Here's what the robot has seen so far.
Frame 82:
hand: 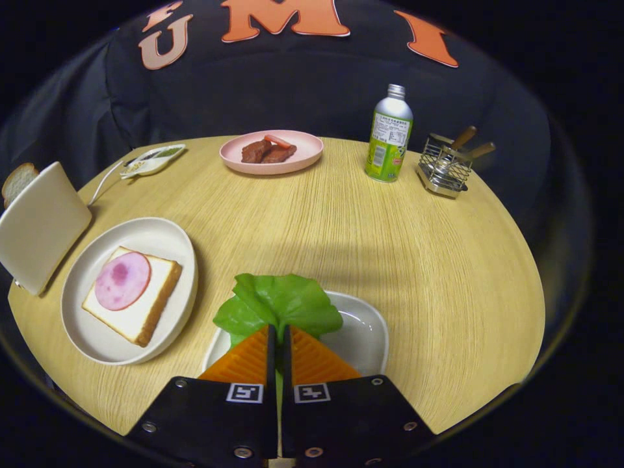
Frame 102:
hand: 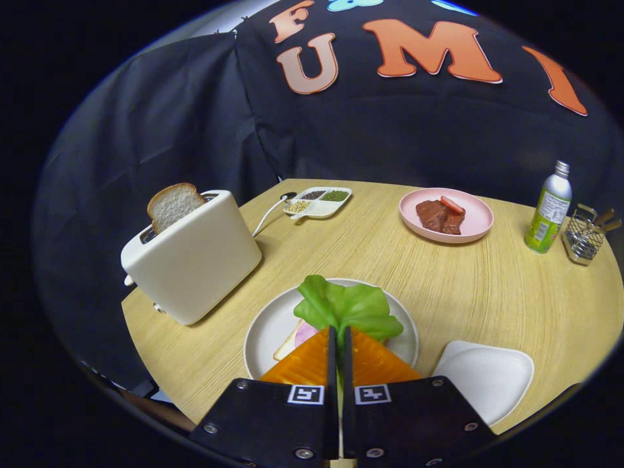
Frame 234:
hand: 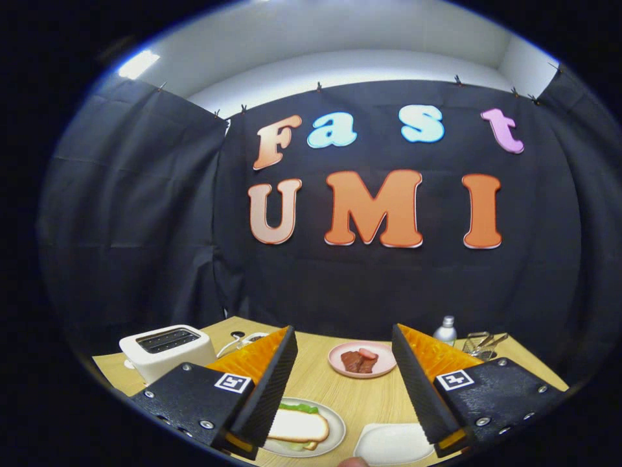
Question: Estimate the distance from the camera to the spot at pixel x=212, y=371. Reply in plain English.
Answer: The photo places the spot at pixel x=212, y=371 at a depth of 70 millimetres.

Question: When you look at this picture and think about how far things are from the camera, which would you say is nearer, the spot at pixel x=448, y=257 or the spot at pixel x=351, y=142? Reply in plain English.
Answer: The nearer to the camera, of the spot at pixel x=448, y=257 and the spot at pixel x=351, y=142, is the spot at pixel x=448, y=257.

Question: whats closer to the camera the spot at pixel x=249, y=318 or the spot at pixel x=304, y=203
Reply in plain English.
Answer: Comparing the spot at pixel x=249, y=318 and the spot at pixel x=304, y=203, the smaller distance from the camera belongs to the spot at pixel x=304, y=203.

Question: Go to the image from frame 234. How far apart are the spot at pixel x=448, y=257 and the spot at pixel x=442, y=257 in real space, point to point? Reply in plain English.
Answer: The spot at pixel x=442, y=257 lies at a distance from the spot at pixel x=448, y=257 of about 22 millimetres.

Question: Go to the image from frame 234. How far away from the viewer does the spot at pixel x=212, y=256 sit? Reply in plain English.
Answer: The distance between the lens and the spot at pixel x=212, y=256 is 1125 millimetres.

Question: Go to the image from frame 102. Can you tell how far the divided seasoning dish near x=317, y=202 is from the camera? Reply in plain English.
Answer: The estimated depth of the divided seasoning dish near x=317, y=202 from the camera is 547 millimetres.

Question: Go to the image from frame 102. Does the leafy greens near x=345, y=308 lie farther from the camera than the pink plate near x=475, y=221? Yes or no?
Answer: no

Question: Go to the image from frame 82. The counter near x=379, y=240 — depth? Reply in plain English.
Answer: The range from the camera to the counter near x=379, y=240 is 257 millimetres.

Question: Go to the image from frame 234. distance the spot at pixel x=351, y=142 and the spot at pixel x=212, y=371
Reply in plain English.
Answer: A string stretched from the spot at pixel x=351, y=142 to the spot at pixel x=212, y=371 would measure 933 millimetres.

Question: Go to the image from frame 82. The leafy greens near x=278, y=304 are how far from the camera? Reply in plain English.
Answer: Measured from the camera, the leafy greens near x=278, y=304 are 146 millimetres away.

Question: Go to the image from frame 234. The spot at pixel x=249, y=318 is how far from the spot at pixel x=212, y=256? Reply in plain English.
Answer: The spot at pixel x=212, y=256 and the spot at pixel x=249, y=318 are 447 millimetres apart.

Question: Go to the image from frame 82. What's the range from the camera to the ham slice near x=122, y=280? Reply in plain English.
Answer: The ham slice near x=122, y=280 appears at a camera distance of 150 millimetres.

